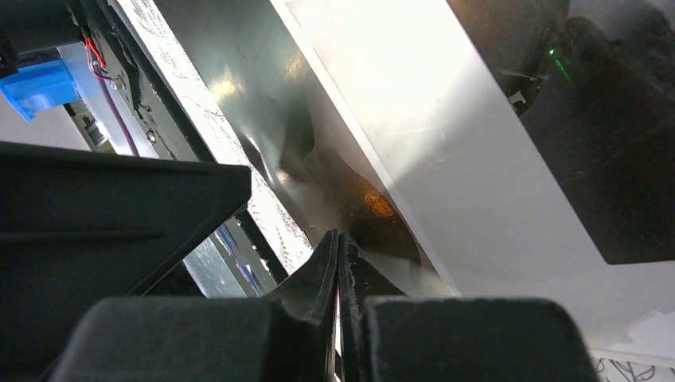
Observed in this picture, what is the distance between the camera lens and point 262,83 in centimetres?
14.6

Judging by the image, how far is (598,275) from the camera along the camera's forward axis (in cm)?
7.6

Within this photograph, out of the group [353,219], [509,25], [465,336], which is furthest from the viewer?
[353,219]

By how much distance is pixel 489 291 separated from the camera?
4.11 inches

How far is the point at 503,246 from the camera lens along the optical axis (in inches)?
3.61

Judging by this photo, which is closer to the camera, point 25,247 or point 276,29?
point 25,247

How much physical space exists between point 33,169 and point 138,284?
43 mm

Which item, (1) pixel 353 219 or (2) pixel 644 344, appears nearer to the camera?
(2) pixel 644 344

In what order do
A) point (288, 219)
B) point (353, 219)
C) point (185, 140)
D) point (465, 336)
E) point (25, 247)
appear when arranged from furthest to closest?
1. point (185, 140)
2. point (288, 219)
3. point (353, 219)
4. point (25, 247)
5. point (465, 336)

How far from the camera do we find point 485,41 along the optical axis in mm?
70

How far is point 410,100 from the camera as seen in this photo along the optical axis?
9.1 cm

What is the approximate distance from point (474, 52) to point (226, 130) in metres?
0.162

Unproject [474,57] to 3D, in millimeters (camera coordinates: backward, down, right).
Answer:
(-73, -29, 29)

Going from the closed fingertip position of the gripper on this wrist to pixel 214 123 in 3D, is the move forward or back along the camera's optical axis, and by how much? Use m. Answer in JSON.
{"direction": "forward", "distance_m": 0.064}

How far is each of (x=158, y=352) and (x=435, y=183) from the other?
0.271 feet

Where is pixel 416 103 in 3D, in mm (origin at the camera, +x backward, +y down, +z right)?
(-90, -24, 20)

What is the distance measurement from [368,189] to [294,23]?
6.0cm

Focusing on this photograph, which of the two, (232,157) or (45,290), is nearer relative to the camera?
(45,290)

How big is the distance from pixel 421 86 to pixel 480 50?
0.018 metres

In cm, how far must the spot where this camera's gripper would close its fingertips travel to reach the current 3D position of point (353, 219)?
1.3

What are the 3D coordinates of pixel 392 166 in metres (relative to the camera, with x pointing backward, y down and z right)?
(-0.109, -0.009, 0.016)

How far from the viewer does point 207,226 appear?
11.7cm

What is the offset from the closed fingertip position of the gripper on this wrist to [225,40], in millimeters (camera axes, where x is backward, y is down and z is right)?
(-2, -87, -50)

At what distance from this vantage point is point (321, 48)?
0.353 feet

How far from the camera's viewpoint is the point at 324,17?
100 mm

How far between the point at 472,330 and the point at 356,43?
8.5 cm

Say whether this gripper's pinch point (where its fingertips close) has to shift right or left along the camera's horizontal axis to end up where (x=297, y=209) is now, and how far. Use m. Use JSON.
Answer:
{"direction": "left", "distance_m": 0.022}
